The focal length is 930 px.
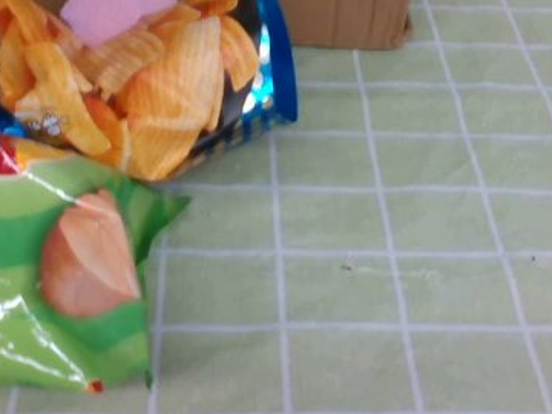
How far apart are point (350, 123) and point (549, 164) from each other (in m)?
0.097

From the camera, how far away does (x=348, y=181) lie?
42.1 cm

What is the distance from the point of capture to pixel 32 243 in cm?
31.2

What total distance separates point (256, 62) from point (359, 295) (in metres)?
0.104

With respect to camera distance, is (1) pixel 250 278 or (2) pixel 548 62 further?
(2) pixel 548 62

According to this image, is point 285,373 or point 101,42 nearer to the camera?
point 285,373

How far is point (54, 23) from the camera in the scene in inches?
14.99

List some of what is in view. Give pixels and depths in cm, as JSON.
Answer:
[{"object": "pink block", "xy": [115, 0], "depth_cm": 43.5}, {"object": "orange-and-blue chip bag", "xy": [131, 77], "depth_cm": 37.3}]

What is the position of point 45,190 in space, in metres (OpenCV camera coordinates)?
(-0.078, -0.006, 0.316)

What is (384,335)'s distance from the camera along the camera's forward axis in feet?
1.180

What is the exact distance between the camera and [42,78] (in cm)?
35.6

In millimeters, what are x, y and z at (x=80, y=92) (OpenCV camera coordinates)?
(-77, -45, 365)

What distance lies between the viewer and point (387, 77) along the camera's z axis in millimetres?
480

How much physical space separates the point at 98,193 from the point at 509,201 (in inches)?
7.58

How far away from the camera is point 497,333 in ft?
1.194

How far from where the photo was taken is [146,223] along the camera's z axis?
0.377m

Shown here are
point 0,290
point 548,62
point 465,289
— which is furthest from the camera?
point 548,62
